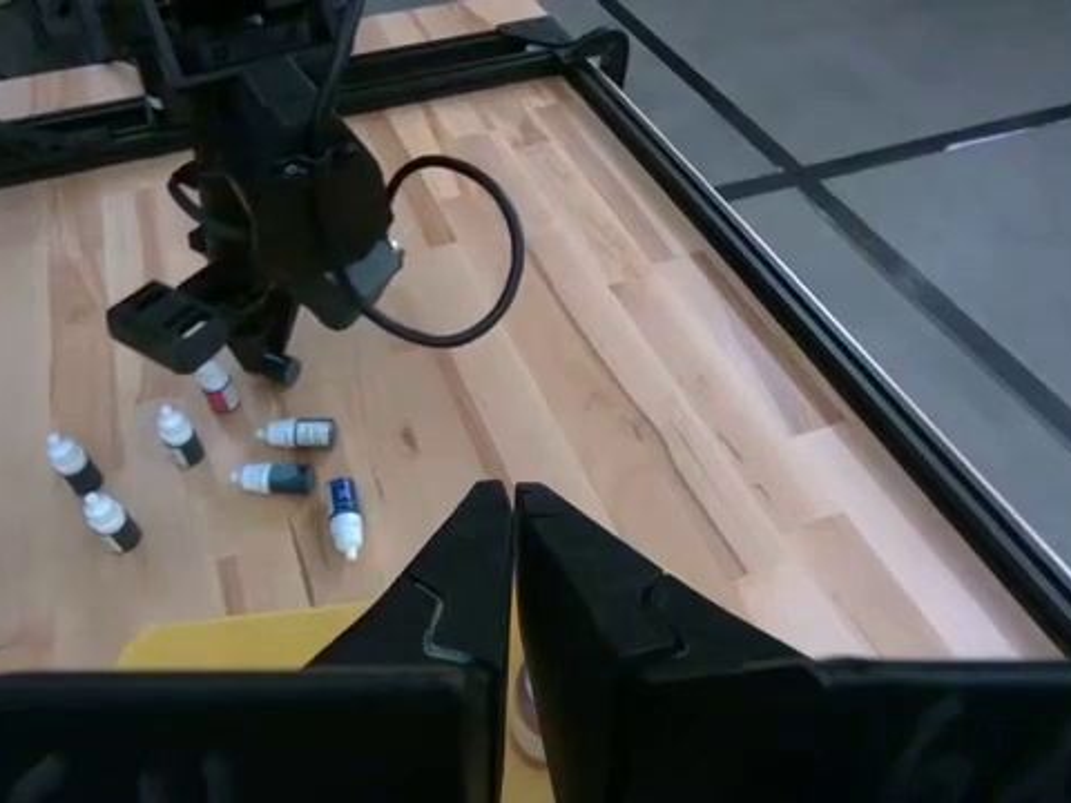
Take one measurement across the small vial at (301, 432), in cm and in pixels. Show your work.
Real size ~ 4.9 cm
Edge pixels: (257, 432), (335, 432)
Apparent size = 335 - 257 = 78 px
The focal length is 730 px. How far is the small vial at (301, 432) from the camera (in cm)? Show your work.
Distance from the camera = focal length * real size / apparent size = 730 * 4.9 / 78 = 45.9 cm
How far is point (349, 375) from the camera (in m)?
0.49
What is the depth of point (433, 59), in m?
0.71
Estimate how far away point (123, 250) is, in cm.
57.0
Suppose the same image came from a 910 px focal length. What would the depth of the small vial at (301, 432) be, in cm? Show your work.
Distance from the camera = focal length * real size / apparent size = 910 * 4.9 / 78 = 57.2 cm
